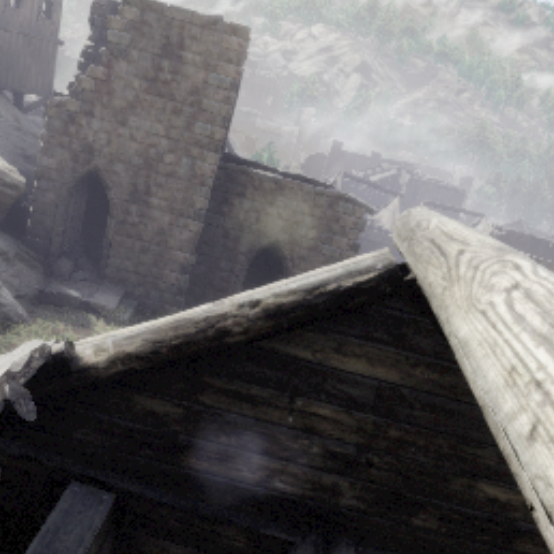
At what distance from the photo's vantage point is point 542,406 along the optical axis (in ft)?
4.56

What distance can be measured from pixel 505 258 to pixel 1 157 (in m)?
25.4

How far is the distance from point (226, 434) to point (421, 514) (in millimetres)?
1823

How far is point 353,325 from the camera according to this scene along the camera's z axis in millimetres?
5517

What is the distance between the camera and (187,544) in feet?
19.1

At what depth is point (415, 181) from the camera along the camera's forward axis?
218 feet

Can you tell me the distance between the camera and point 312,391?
5628 millimetres

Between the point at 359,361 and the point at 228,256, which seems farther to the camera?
the point at 228,256

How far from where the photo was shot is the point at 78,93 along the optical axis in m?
23.5

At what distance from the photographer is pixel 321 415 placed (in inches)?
223

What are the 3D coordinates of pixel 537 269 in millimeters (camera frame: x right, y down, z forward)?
(862, -18, 2295)

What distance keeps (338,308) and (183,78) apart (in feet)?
65.0

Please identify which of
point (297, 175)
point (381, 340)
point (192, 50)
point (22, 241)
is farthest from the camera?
point (297, 175)

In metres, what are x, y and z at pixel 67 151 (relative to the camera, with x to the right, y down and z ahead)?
(-7.26, -4.28, 24.03)

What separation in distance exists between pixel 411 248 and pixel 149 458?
2.98 m

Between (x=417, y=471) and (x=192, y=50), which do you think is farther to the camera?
(x=192, y=50)

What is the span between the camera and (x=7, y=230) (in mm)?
24966

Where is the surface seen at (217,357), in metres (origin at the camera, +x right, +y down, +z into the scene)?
(-0.49, 0.67, 5.59)

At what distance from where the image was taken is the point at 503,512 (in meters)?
5.79

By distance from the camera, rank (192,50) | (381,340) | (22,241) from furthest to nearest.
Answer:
(22,241) > (192,50) > (381,340)

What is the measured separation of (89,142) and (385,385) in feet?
67.4

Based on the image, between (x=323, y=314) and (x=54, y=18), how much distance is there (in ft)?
124

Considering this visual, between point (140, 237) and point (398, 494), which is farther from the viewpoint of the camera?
point (140, 237)
